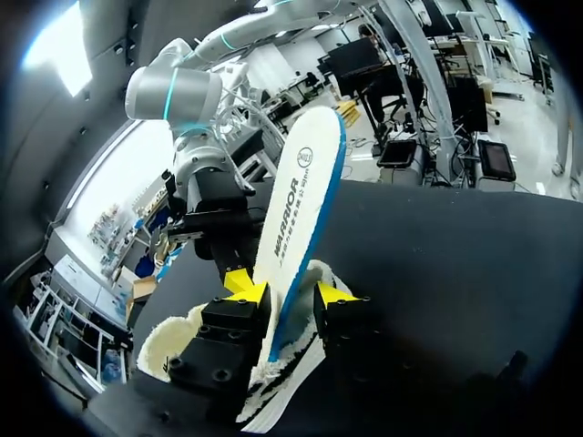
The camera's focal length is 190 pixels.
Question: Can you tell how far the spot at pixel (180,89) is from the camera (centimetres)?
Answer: 19.2

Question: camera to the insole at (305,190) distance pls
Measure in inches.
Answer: 3.9

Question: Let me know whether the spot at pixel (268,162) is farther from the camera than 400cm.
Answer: no

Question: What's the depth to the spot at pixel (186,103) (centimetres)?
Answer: 21.0

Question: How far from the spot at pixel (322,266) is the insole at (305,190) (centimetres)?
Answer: 9.8

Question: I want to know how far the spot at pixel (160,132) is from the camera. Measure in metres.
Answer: 3.371

